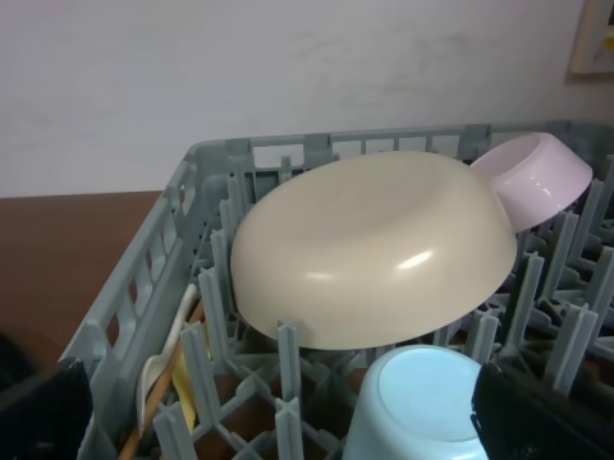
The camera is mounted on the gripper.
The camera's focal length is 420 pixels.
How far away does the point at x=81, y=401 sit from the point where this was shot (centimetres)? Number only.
8.9
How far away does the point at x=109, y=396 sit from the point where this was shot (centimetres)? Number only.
22.9
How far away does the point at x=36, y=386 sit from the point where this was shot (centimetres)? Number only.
7.3
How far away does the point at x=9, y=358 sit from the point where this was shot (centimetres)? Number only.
31.4
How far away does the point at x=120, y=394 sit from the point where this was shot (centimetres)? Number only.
24.1
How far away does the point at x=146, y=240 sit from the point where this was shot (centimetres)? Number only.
30.1
